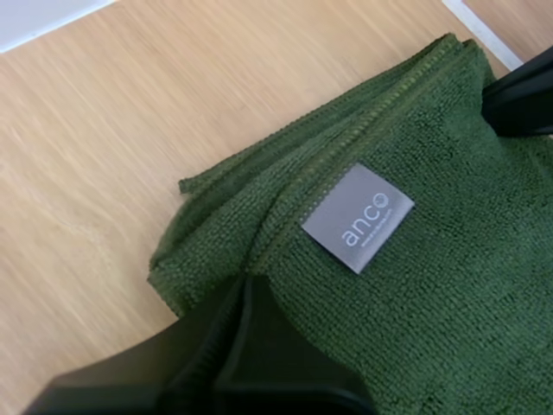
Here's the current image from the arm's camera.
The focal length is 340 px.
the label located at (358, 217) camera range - 5 inches
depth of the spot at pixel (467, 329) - 5 inches
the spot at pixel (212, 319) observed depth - 3 inches
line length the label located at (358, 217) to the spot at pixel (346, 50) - 4 inches
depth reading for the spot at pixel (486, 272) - 5 inches
